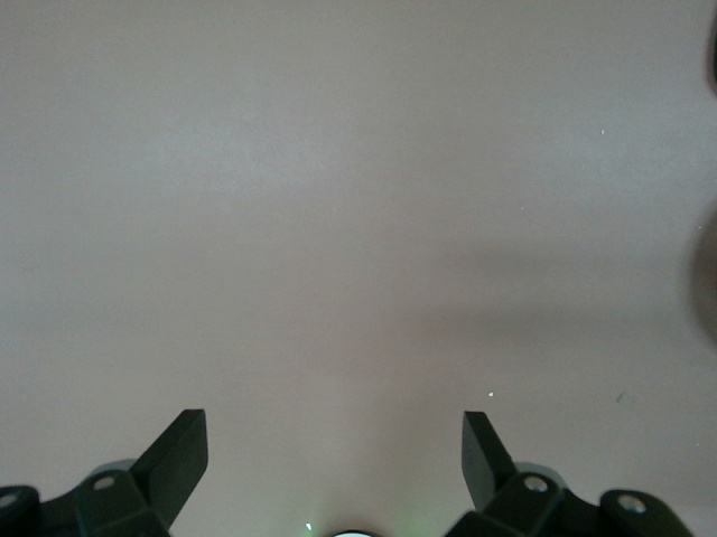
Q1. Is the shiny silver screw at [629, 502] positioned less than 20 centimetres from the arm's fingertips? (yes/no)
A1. Yes.

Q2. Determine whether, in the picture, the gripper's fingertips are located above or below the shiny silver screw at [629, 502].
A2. Above.

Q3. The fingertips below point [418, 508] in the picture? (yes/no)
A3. No.

